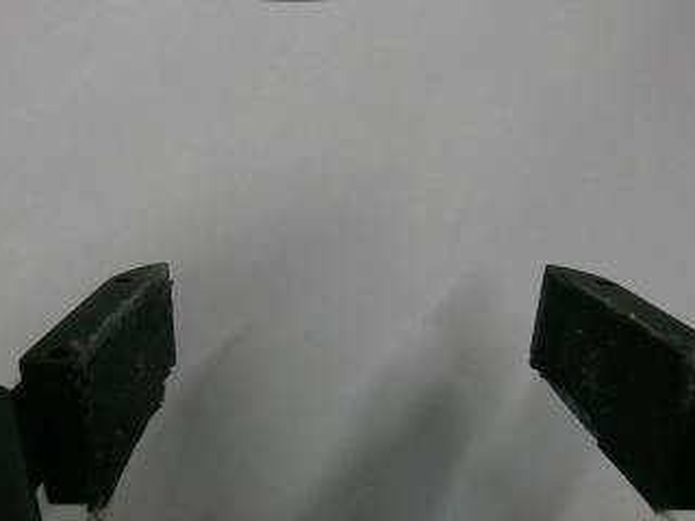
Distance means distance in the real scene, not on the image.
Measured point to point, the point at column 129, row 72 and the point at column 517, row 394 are 16.9 cm apart.
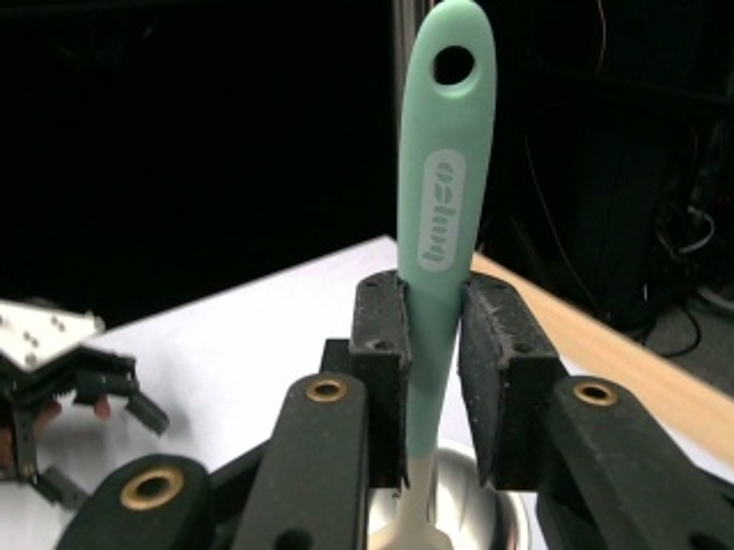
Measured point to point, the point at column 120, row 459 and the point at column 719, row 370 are 151.6 cm apart.
